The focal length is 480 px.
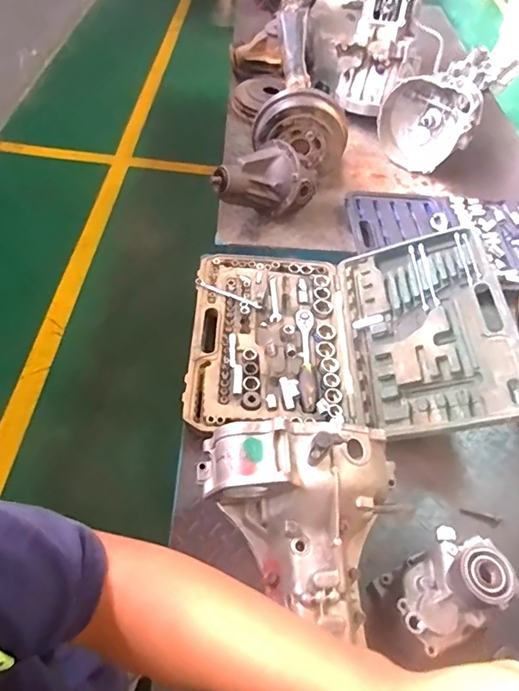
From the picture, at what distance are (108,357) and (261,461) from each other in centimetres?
153.1

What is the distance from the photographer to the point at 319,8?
2380mm

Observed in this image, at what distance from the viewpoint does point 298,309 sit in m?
1.068

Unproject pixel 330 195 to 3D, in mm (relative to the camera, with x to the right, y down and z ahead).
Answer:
(211, -448, 1434)

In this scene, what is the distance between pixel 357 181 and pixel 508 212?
44.3 cm

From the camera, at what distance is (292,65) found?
5.191 ft

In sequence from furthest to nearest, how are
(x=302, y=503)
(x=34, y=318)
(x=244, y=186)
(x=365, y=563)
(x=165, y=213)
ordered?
(x=165, y=213) → (x=34, y=318) → (x=244, y=186) → (x=365, y=563) → (x=302, y=503)

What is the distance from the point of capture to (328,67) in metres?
1.982

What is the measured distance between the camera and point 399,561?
0.827 m

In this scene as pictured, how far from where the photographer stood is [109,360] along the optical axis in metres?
1.999

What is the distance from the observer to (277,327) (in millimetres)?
1033

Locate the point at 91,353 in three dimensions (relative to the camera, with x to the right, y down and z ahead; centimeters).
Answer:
(-70.2, 3.2, 203.3)

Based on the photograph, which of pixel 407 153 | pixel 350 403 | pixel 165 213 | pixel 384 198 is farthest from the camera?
pixel 165 213

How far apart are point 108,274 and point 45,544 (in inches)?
82.86

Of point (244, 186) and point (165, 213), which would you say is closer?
point (244, 186)

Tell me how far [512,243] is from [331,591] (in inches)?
42.62

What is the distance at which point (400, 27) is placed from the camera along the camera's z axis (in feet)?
4.999

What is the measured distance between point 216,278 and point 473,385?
1.910ft

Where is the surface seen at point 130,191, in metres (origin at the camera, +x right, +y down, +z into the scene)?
(-0.635, -0.759, 2.373)

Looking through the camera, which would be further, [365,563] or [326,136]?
[326,136]

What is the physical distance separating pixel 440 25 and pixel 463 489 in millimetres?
2361

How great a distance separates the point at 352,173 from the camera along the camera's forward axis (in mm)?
1500
